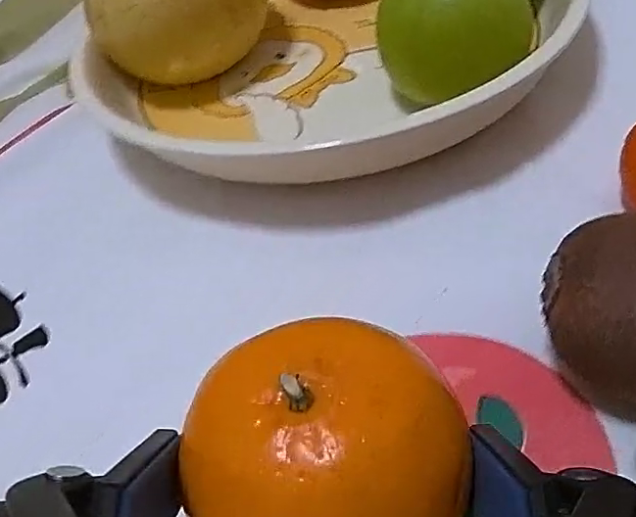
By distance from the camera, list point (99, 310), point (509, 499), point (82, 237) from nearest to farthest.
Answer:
point (509, 499) < point (99, 310) < point (82, 237)

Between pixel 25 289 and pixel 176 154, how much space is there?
75 millimetres

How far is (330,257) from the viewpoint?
220 mm

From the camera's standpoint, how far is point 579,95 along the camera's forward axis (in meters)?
0.25

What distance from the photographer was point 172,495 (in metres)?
0.13

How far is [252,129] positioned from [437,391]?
14.9 centimetres

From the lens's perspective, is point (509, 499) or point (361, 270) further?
point (361, 270)

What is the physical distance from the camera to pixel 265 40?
0.30 m

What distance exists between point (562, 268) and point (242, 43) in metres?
0.16

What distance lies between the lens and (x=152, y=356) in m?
0.21

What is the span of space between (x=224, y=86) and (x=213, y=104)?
1.1 centimetres

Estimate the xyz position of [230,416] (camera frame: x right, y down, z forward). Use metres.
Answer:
(-0.016, 0.029, 0.131)

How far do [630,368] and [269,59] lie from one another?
0.636 ft

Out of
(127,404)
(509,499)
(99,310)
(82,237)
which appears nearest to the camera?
(509,499)

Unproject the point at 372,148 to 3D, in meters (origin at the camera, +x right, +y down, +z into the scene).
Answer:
(0.015, -0.031, 0.204)

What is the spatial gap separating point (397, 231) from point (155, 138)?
0.08 meters

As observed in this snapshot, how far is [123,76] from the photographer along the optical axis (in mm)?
279

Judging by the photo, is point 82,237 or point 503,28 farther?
point 82,237

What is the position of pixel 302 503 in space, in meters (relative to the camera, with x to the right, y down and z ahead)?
(-0.003, 0.042, 0.120)

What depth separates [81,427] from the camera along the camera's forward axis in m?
0.20

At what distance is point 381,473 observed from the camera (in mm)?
122

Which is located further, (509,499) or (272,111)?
(272,111)

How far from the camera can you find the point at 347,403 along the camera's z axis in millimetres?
128
